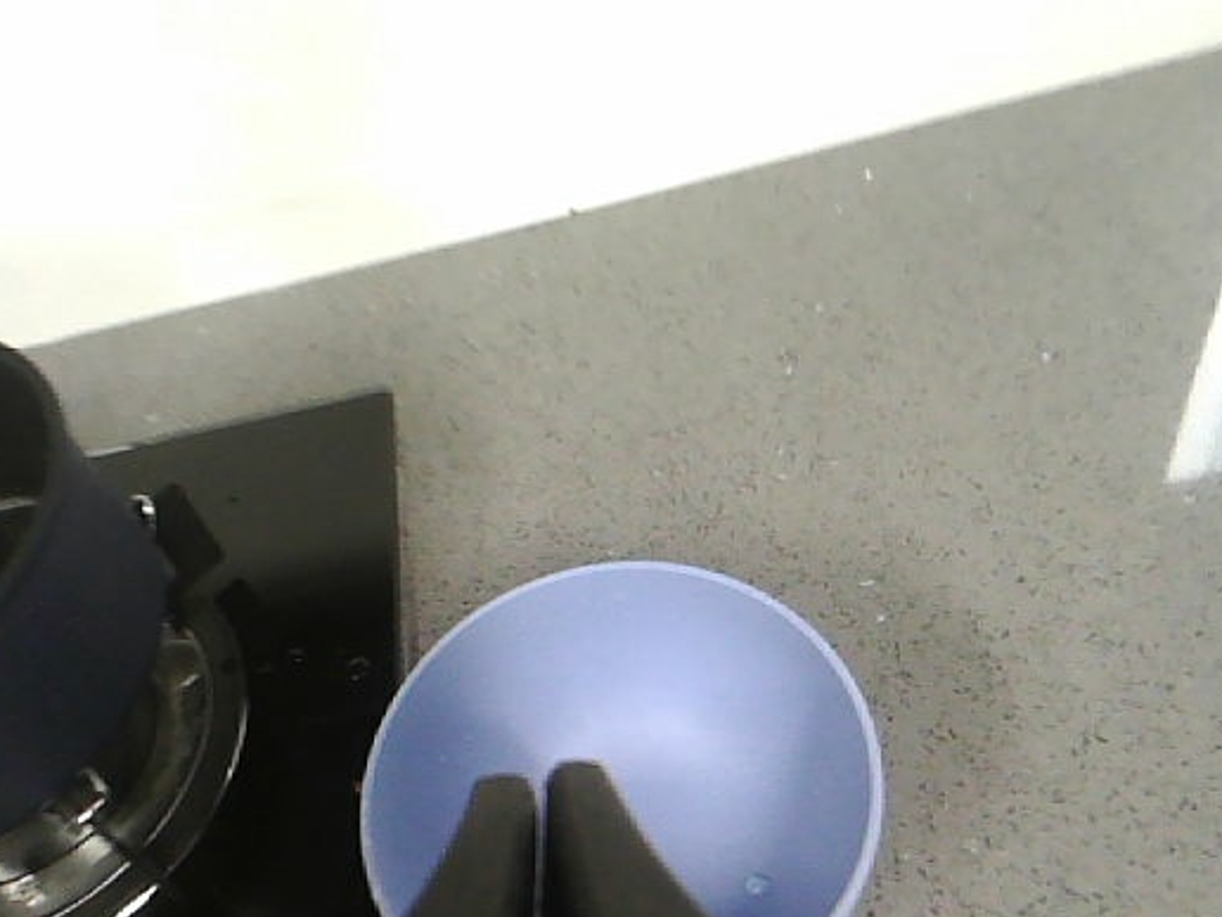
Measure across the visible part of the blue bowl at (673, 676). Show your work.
Real size ≈ 14.8 cm
Edge pixels: (385, 720), (882, 802)
Apparent size = √((882 − 385)² + (802 − 720)²) = 504 px
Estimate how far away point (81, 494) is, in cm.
36.5
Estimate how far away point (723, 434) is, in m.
0.50
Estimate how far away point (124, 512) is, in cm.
40.1
